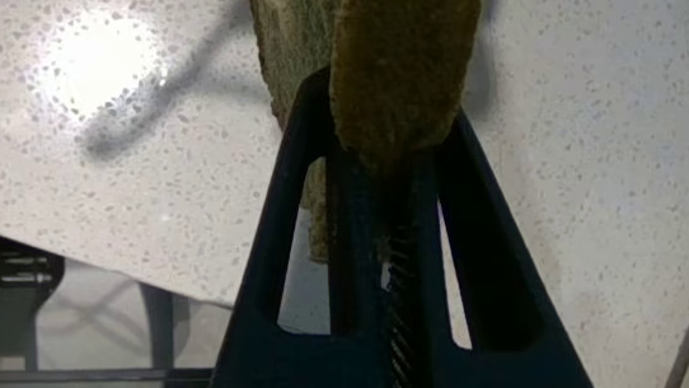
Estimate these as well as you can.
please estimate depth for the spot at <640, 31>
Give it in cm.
46.1

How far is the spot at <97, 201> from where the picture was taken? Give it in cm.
43.3

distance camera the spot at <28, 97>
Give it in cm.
41.1

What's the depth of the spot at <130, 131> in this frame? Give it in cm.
42.5

